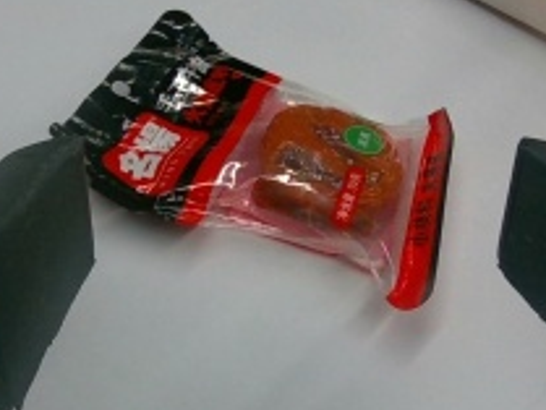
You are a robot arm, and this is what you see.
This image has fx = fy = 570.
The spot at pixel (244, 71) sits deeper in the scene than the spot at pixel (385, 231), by 2.2 inches.
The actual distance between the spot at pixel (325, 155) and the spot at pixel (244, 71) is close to 2.9 inches.
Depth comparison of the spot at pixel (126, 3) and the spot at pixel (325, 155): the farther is the spot at pixel (126, 3).
